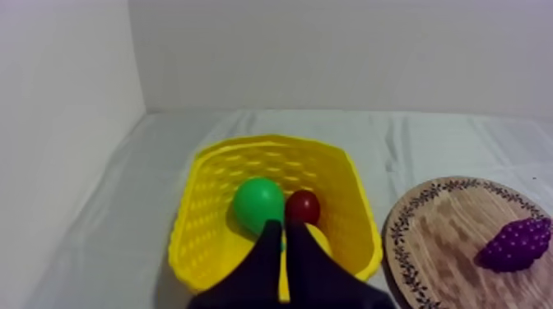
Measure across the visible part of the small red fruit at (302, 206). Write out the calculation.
Actual size ≈ 4.3 cm
Edge pixels: (285, 205), (320, 208)
Apparent size = √((320 − 285)² + (208 − 205)²) = 35 px
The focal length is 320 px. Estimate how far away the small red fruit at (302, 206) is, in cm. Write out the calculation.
Distance from the camera = focal length × actual size ÷ apparent size = 320 × 4.3 ÷ 35 = 39.3 cm
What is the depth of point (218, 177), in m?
0.387
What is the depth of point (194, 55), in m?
0.626
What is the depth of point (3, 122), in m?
0.277
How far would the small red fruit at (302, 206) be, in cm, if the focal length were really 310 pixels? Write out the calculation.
Distance from the camera = focal length × actual size ÷ apparent size = 310 × 4.3 ÷ 35 = 38.1 cm
